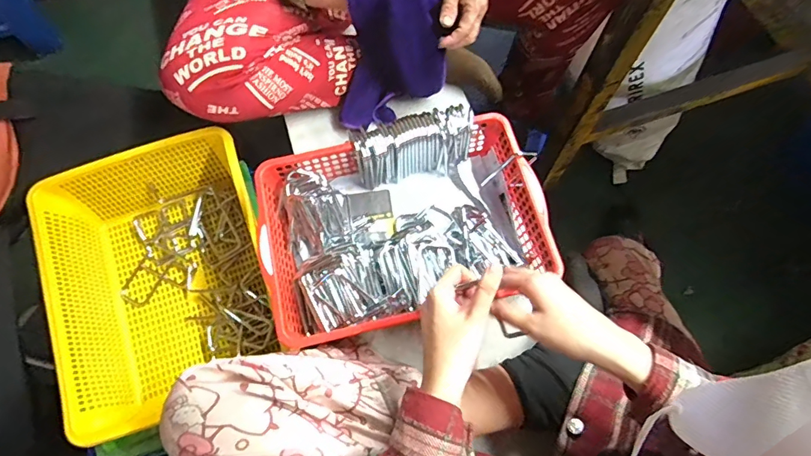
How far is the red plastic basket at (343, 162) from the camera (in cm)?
64.8
